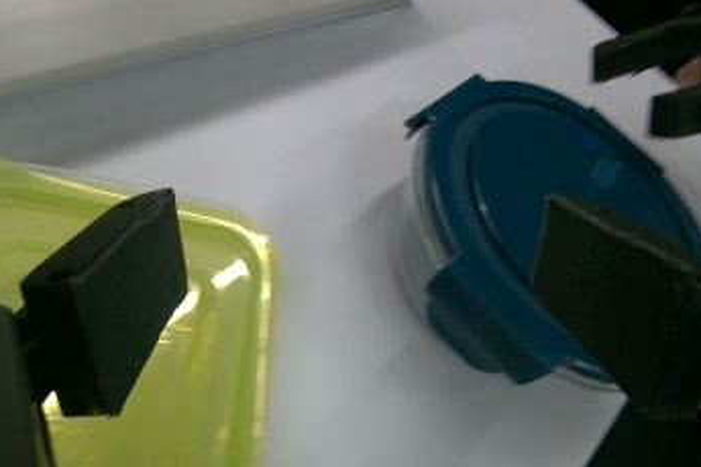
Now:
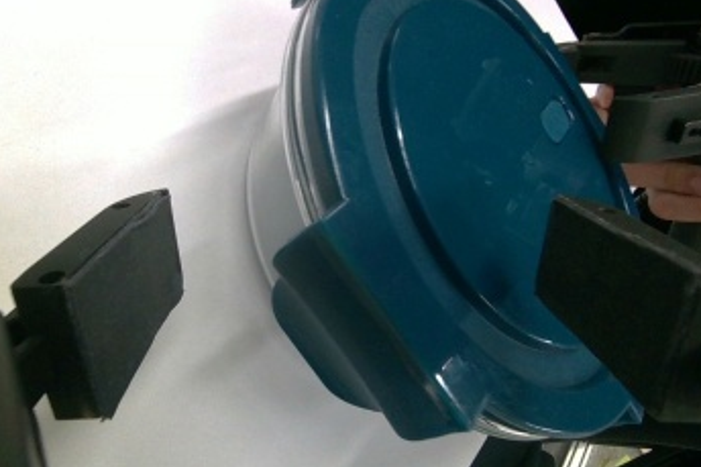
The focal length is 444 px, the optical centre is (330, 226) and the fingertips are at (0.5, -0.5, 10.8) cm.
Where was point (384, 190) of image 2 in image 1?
[480, 245]
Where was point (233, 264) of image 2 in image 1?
[392, 302]
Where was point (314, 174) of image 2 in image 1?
[438, 238]
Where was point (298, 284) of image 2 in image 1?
[442, 301]
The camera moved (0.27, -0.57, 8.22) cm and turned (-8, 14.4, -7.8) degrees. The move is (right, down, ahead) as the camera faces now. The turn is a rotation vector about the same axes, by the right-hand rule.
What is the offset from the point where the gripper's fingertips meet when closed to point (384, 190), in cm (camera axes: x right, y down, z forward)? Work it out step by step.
Match in image 1: (480, 245)
Lens distortion: small, but the parallax is too slight for a reliable depth
Depth by eye ≈ 9.6 cm
Right of the camera = (x - centre x) · depth / focal length = (384 - 330) · 9.6 / 444 = 1.2 cm
Down from the camera = (y - centre y) · depth / focal length = (190 - 226) · 9.6 / 444 = -0.8 cm
From the fingertips = (right, down, depth) - fingertips = (1.2, -0.8, 9.6) - (0.5, -0.5, 10.8) = (0.7, -0.3, -1.2) cm
Between the fingers? yes
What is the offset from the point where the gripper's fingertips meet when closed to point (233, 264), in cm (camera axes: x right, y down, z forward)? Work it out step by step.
Match in image 1: (392, 302)
Lens distortion: small
Corrected for the turn = (392, 302) rotated by (8, -14.4, 7.8) degrees = (273, 239)
Disparity in x = 273 - 233 = 40 px
Pixels from centre = 273 - 330 = -57 px
Depth = (focal length · move right - pixels from centre · move ahead) / disparity = (444 · 0.27 - (-57) · 8.22) / 40 = (119.88 - (-468.54)) / 40 = 588.42 / 40 = 14.7 cm
Right of the camera = (x - centre x) · depth / focal length = (233 - 330) · 14.7 / 444 = -3.2 cm
Down from the camera = (y - centre y) · depth / focal length = (264 - 226) · 14.7 / 444 = 1.3 cm
From the fingertips = (right, down, depth) - fingertips = (-3.2, 1.3, 14.7) - (0.5, -0.5, 10.8) = (-3.7, 1.8, 3.9) cm
Between the fingers? no
